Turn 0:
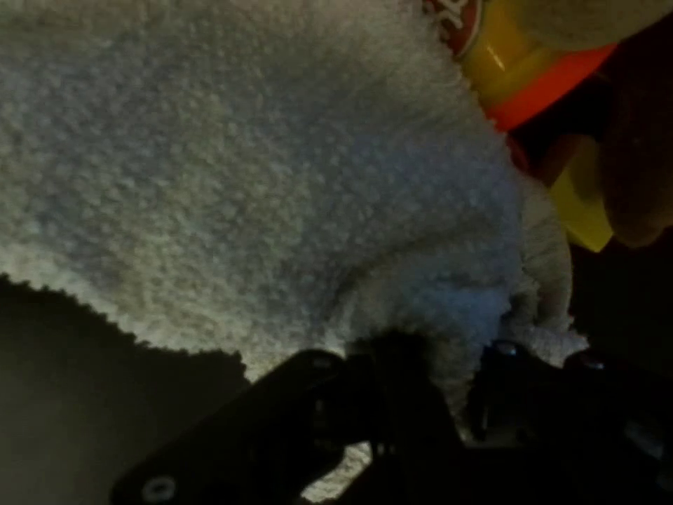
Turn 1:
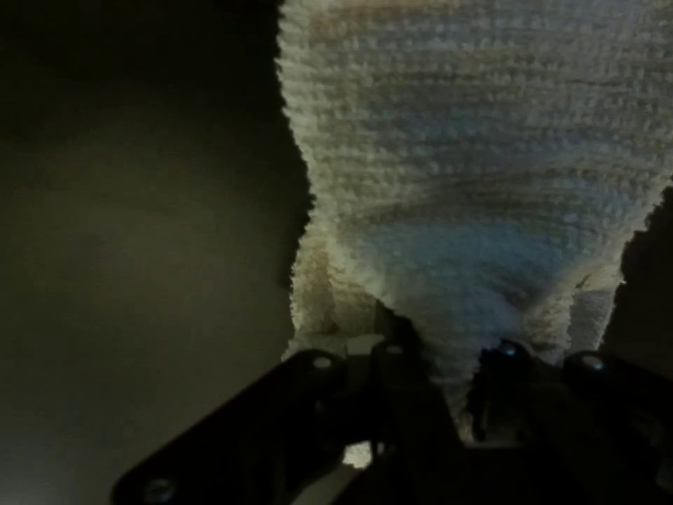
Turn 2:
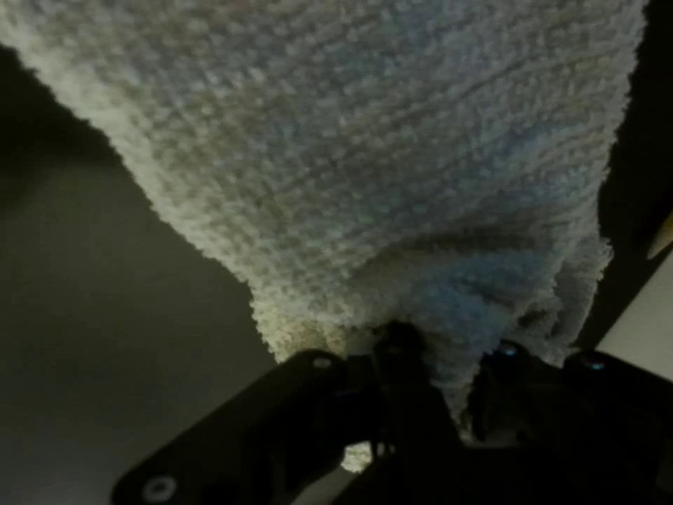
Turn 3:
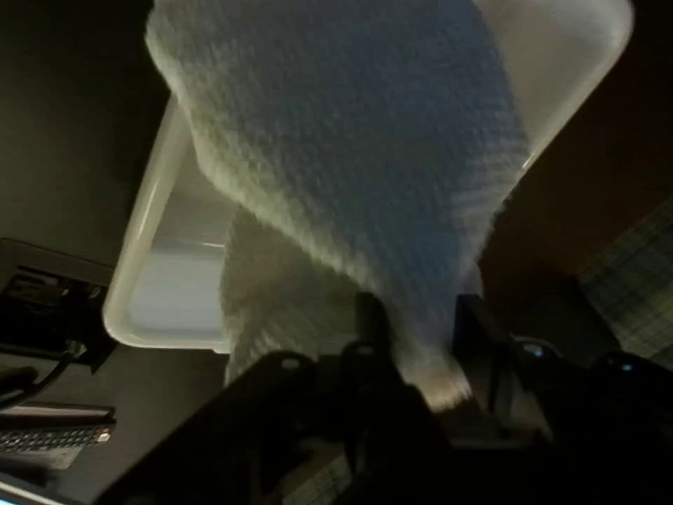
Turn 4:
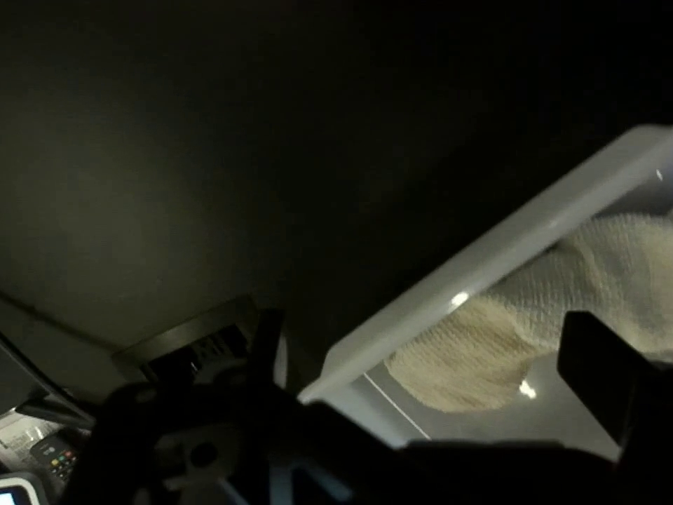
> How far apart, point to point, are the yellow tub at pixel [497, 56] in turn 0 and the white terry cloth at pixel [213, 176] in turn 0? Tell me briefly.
Estimated: 0.079m.
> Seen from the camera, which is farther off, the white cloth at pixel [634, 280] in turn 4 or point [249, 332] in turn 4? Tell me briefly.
Farther: point [249, 332] in turn 4
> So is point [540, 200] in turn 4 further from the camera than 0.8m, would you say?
No
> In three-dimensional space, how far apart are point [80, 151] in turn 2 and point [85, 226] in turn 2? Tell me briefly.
It comes to 0.025m.
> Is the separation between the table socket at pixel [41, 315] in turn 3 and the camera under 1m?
Yes
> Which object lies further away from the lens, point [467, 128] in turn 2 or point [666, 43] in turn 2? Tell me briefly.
I'd go with point [666, 43] in turn 2.
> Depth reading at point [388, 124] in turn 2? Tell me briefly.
Approximately 0.113m.
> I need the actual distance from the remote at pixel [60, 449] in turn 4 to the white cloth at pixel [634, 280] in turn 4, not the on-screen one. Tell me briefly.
About 0.582m.
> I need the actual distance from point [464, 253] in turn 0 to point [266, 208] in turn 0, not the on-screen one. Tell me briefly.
approx 0.051m
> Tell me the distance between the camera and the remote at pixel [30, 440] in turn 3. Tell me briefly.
Around 0.597m.
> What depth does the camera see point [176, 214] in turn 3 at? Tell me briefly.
Close to 0.443m.
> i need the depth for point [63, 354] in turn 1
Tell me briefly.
It's 0.207m away.
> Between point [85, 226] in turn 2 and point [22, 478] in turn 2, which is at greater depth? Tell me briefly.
Point [22, 478] in turn 2 is farther.
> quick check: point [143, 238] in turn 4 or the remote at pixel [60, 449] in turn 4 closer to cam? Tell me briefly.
point [143, 238] in turn 4
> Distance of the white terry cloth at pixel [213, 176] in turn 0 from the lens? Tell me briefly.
0.123m from the camera.
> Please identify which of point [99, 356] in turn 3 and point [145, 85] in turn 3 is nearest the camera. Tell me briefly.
Point [145, 85] in turn 3 is closer.
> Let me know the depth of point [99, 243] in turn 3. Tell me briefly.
About 0.442m from the camera.
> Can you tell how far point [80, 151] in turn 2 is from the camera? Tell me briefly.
Looks like 0.139m.
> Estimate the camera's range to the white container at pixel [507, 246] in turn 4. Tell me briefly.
Looks like 0.373m.
